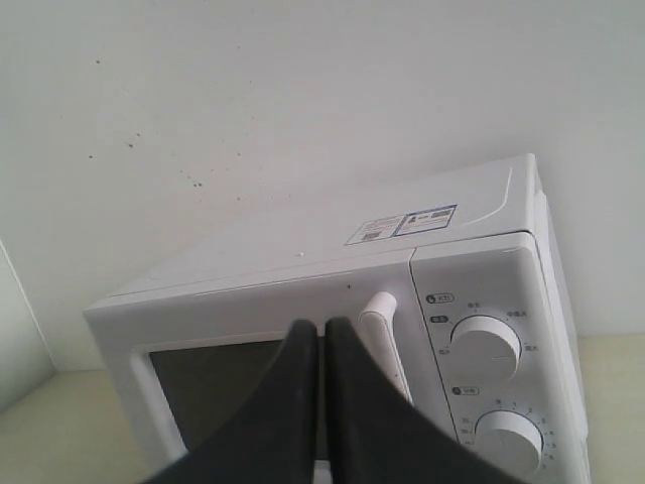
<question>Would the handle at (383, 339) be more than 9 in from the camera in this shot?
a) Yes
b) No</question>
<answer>a)</answer>
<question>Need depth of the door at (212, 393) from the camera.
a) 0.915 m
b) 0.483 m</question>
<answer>b)</answer>
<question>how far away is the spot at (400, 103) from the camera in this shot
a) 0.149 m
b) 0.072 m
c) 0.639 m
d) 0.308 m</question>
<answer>c)</answer>
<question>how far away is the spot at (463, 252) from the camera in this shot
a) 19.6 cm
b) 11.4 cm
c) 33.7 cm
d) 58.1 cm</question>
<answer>c)</answer>
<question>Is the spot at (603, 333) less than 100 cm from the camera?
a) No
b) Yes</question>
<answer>b)</answer>
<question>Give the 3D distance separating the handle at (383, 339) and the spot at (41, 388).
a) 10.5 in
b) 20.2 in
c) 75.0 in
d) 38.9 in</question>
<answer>d)</answer>
